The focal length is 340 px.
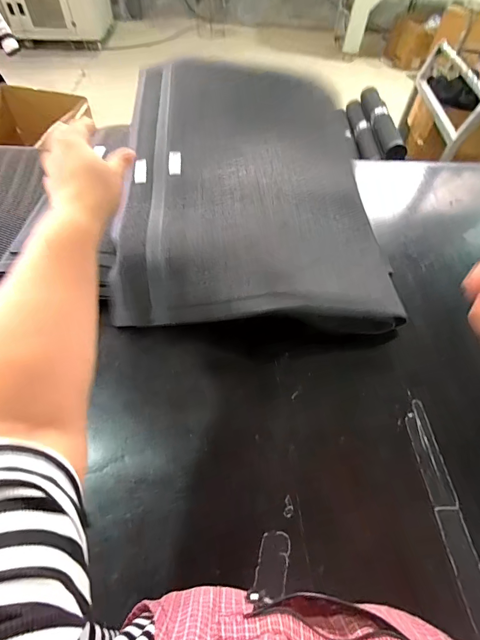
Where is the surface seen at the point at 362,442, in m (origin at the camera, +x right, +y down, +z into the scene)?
(0.209, 0.209, 0.582)

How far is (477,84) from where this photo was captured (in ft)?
6.095

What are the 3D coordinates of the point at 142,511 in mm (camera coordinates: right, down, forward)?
(-143, 282, 501)

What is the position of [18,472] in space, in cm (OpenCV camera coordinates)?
(-13.8, 9.5, 21.3)

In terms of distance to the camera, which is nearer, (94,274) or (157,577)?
(94,274)

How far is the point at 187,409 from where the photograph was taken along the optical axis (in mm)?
596

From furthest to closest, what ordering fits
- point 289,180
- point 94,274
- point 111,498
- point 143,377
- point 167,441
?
point 289,180 → point 143,377 → point 167,441 → point 111,498 → point 94,274

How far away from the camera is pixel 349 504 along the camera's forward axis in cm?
52.5

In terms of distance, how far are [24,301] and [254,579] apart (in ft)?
1.483

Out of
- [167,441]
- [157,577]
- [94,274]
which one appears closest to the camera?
[94,274]

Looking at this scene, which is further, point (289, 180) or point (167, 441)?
point (289, 180)

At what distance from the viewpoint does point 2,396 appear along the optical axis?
0.247 metres

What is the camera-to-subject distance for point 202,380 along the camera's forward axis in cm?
62.7

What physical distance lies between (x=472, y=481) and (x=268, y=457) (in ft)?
1.068

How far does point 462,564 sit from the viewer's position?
1.583 ft

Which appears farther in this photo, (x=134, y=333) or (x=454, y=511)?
(x=134, y=333)

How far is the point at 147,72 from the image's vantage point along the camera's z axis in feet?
3.036

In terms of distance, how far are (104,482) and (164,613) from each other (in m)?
0.299

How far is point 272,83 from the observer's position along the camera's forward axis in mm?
1018

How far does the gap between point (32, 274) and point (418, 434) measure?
623mm

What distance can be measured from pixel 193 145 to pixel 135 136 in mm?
149

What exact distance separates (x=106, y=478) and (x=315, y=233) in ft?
2.020

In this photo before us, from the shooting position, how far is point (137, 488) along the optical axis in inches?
20.36
